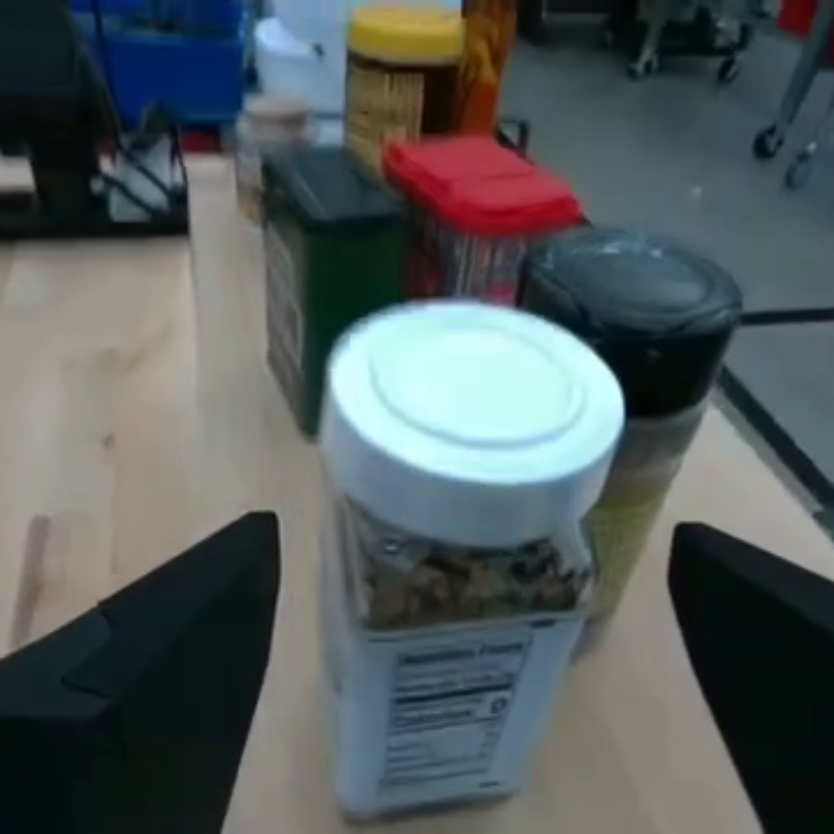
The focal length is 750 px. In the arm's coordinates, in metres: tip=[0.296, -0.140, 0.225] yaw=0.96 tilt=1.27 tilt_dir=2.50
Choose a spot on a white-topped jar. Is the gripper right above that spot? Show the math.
White-topped jar: at (476, 408)
Where the gripper would land: (481, 550)
Offset right in the image: about -0.002 m
Offset up in the image: about 0.010 m
Image right, in the arm's axes = (cos(yaw), sin(yaw)) = (cos(0.96), sin(0.96)) = (0.574, 0.819)
Image up, in the arm's axes = (-sin(yaw), cos(yaw)) = (-0.819, 0.574)
Move = offset right * image right + offset up * image up = -0.002 * (0.574, 0.819) + 0.010 * (-0.819, 0.574) = (-0.009, 0.004) m
New position = tip + move = (0.296, -0.140) + (-0.009, 0.004) = (0.287, -0.136) m
Length of the move = sqrt((-0.009)^2 + 0.004^2) = 0.010 m
Lined up (within 0.02 m)? 0.010 < 0.02, so yes
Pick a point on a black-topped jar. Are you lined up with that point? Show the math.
Black-topped jar: at (619, 286)
Where the gripper would land: (481, 550)
Offset right in the image: about 0.029 m
Offset up in the image: about 0.056 m
Image right, in the arm's axes = (cos(yaw), sin(yaw)) = (cos(0.96), sin(0.96)) = (0.574, 0.819)
Image up, in the arm's axes = (-sin(yaw), cos(yaw)) = (-0.819, 0.574)
Move = offset right * image right + offset up * image up = 0.029 * (0.574, 0.819) + 0.056 * (-0.819, 0.574) = (-0.029, 0.056) m
New position = tip + move = (0.296, -0.140) + (-0.029, 0.056) = (0.267, -0.084) m
Length of the move = sqrt((-0.029)^2 + 0.056^2) = 0.063 m
Lined up (within 0.02 m)? 0.063 >= 0.02, so no
